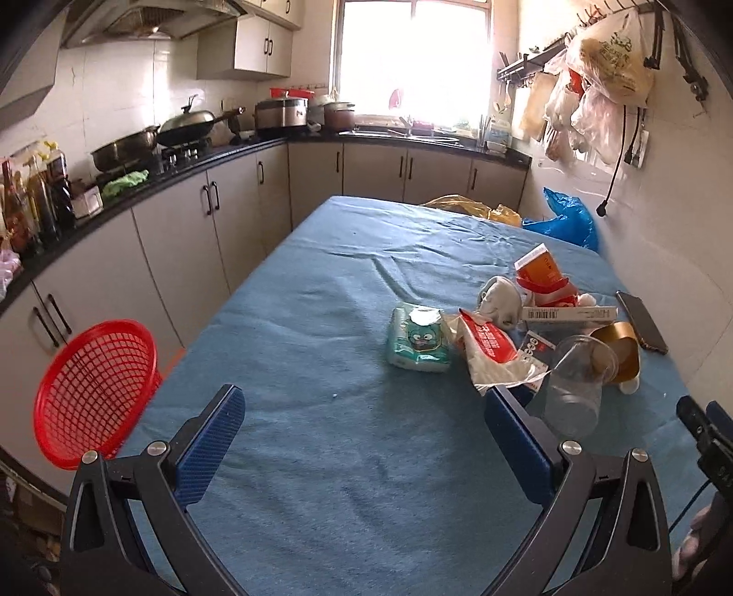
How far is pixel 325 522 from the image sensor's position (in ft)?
0.46

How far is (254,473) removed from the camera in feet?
0.53

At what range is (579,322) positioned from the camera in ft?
0.74

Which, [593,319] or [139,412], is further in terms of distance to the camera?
[593,319]

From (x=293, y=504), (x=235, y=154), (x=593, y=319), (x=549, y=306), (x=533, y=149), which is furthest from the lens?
(x=533, y=149)

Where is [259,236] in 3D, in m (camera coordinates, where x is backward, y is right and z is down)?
(-1.434, -0.576, -0.375)

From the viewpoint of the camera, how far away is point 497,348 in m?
0.21

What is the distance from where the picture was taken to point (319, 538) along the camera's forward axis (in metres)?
0.13

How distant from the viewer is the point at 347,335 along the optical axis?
0.918ft

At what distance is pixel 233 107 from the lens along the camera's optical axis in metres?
1.50

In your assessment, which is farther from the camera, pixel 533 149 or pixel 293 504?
pixel 533 149

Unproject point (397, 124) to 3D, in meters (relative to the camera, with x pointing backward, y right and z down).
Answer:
(-1.713, 0.236, -1.297)

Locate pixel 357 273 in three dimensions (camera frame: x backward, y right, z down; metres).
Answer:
(-0.369, -0.009, -0.041)

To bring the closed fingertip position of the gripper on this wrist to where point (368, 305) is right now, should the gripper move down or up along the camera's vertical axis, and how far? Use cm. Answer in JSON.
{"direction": "up", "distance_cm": 3.5}

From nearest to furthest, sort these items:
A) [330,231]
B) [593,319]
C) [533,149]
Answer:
[593,319]
[330,231]
[533,149]

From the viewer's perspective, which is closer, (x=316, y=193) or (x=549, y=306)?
(x=549, y=306)

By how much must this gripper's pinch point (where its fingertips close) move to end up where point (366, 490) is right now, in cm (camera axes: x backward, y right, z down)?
(-3.1, 0.1, 9.1)

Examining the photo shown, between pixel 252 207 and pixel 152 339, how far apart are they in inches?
48.53

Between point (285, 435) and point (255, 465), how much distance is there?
0.110ft

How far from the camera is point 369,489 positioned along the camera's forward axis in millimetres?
162

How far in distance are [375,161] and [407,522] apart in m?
1.64

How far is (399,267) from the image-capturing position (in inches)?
15.41

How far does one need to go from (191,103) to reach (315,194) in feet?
3.15

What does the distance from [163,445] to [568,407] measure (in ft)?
0.90

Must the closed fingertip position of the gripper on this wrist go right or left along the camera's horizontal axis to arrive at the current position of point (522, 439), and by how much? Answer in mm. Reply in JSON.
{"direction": "right", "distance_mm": 51}

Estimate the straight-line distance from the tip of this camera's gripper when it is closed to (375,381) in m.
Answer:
0.11

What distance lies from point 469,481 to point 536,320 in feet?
0.57
